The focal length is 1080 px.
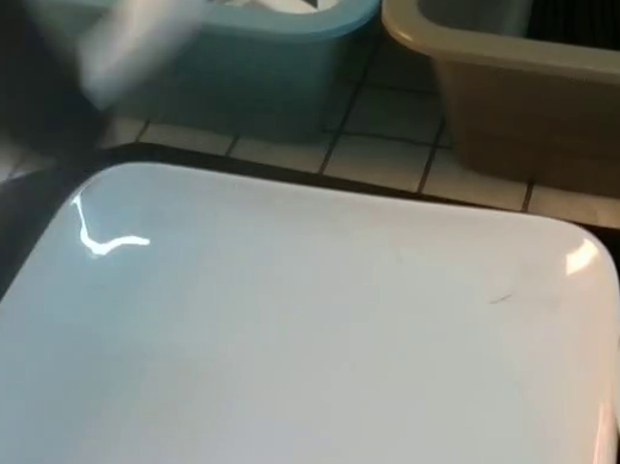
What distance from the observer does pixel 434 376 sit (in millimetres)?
417

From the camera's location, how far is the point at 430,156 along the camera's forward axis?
0.520 meters

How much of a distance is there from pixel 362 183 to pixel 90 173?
4.95 inches

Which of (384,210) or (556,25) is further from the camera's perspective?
(556,25)

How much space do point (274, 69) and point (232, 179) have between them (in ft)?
0.169

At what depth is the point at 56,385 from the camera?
1.399 feet

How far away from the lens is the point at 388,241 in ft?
1.513

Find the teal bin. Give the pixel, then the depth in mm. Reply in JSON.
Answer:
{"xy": [245, 49], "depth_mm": 468}

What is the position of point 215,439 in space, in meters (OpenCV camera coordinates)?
(-0.036, 0.078, 0.404)

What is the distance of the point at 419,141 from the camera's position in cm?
52.9

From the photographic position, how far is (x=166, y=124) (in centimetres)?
54.6

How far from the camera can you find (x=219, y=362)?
0.430 metres

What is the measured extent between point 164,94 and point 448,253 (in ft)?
0.534

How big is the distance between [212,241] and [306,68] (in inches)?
3.36

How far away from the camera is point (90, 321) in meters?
0.449

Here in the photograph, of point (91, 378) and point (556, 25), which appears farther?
point (556, 25)

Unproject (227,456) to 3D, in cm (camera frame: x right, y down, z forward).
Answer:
(-3.1, 8.3, 39.8)
